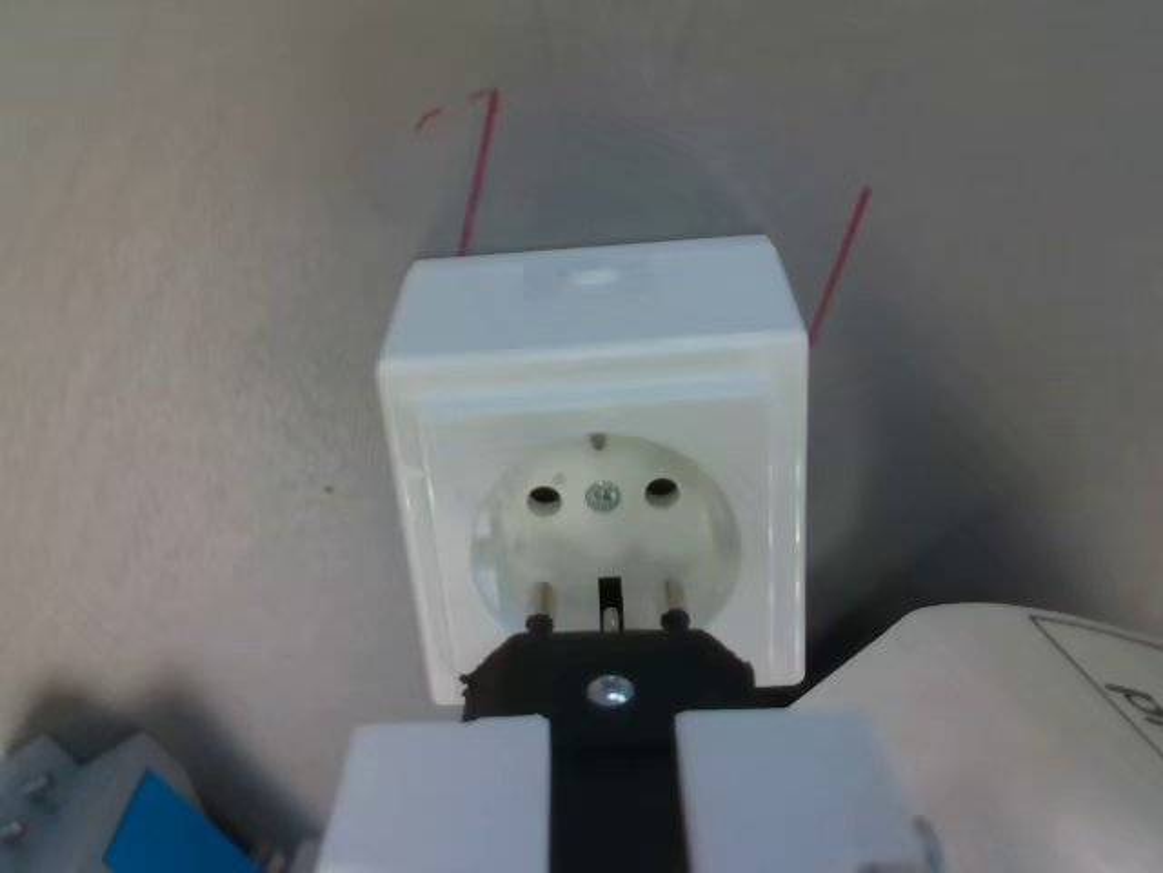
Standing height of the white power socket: 5.1 centimeters.
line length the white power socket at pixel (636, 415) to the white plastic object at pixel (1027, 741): 12.5 centimeters.
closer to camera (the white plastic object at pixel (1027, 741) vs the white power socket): The white power socket.
